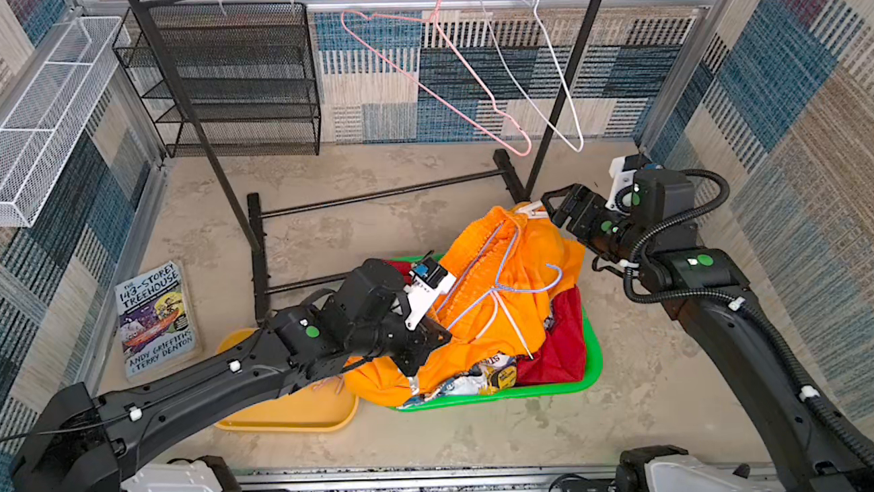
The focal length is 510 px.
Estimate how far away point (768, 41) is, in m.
0.868
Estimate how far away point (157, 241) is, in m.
1.082
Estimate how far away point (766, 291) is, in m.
0.890
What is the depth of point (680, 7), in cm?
100.5
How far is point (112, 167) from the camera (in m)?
1.074
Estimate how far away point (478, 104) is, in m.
1.191
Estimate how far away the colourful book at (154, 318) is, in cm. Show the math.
Real size ~ 14.0 cm
Edge pixels: (117, 324), (191, 312)
Size in pixels = sqrt((191 - 117)**2 + (324 - 312)**2) = 75 px
Depth = focal length * real size / size in pixels = 510 * 14.0 / 75 = 95.2 cm
